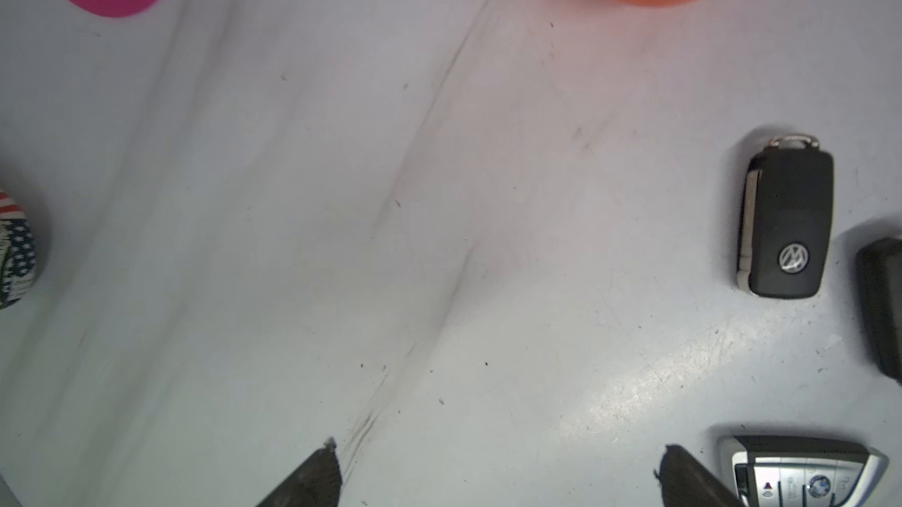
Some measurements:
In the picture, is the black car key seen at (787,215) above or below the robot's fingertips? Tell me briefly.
The black car key seen at (787,215) appears above the robot's fingertips in the picture.
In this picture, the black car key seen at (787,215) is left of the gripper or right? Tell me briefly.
Confirmed: right.
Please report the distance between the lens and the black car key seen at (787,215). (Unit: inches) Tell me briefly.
Looks like 6.0 in.
